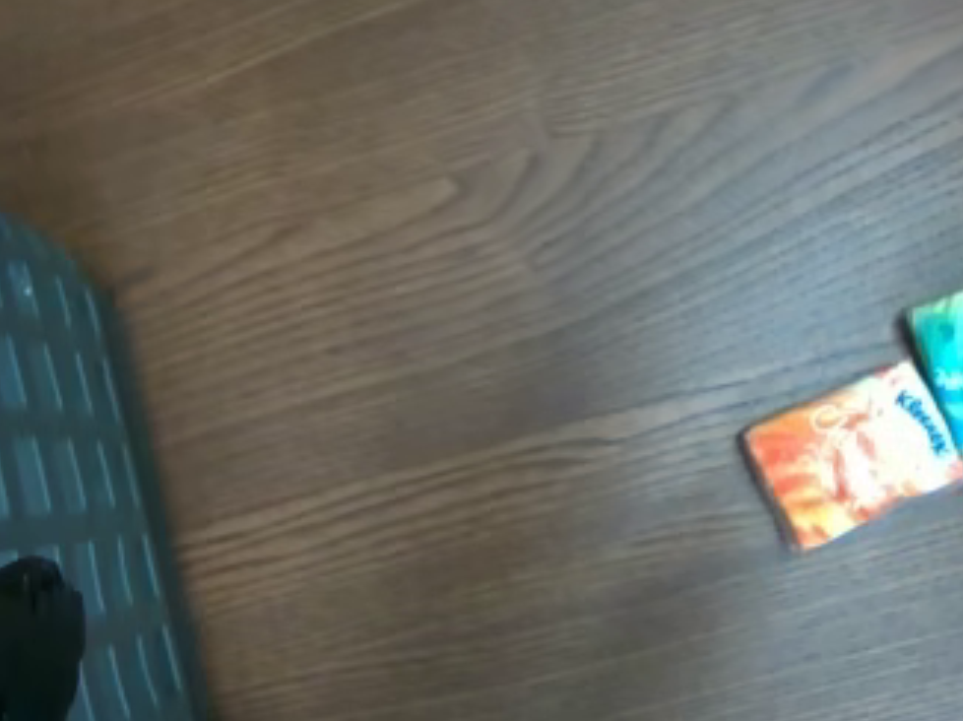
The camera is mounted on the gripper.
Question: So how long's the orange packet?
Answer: That's around 7.3 centimetres.

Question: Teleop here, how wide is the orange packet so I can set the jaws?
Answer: Probably around 4.8 centimetres.

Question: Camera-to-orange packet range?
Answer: Depth: 37.4 centimetres.

